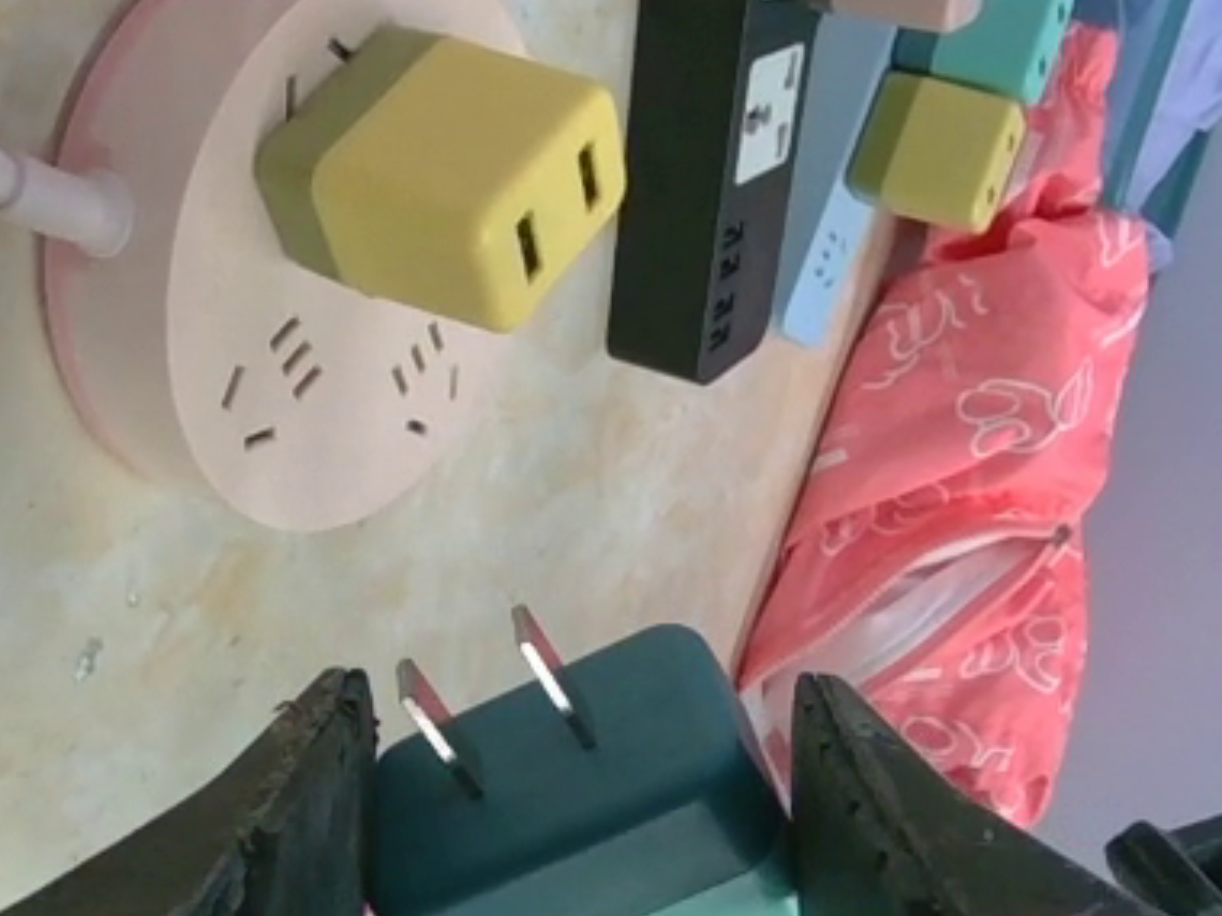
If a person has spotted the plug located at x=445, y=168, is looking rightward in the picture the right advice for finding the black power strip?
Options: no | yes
yes

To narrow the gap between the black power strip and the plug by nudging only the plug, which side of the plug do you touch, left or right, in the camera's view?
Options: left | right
left

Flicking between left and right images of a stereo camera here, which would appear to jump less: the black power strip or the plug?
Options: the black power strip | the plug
the black power strip

